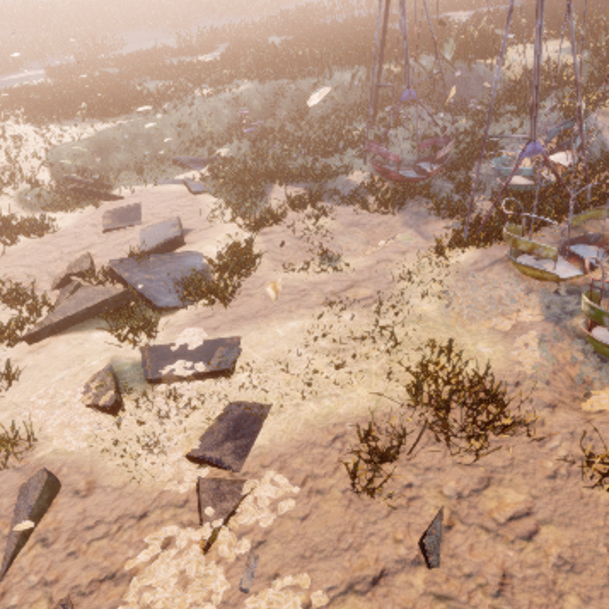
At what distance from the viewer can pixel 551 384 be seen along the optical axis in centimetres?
727

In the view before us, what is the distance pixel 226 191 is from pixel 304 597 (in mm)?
11690

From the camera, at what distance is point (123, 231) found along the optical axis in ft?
47.2

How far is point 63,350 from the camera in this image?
10093 millimetres

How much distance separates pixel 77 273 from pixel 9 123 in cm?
1417

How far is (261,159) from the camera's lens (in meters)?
17.4

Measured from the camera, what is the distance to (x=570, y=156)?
12.2 metres

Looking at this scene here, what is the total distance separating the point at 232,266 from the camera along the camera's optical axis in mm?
10983

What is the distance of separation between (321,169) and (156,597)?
1167 centimetres

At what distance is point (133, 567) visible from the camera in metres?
6.02

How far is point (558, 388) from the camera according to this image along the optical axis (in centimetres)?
733

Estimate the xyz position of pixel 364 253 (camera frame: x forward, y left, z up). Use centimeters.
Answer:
(1181, -134, 109)

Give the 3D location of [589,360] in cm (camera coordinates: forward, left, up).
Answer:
(771, -432, -85)

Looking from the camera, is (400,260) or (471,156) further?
(471,156)

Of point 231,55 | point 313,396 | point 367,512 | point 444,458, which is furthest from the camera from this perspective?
point 231,55

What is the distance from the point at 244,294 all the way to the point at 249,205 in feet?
13.2

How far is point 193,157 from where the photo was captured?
18446mm

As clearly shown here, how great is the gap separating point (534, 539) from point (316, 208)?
9.53 metres

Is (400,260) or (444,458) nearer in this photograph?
(444,458)

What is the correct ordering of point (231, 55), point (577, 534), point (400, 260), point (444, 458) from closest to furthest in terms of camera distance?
point (577, 534), point (444, 458), point (400, 260), point (231, 55)

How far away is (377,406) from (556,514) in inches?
106

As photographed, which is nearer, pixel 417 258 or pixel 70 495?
pixel 70 495

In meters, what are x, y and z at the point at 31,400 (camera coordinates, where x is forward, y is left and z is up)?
(8.93, 4.07, -1.48)
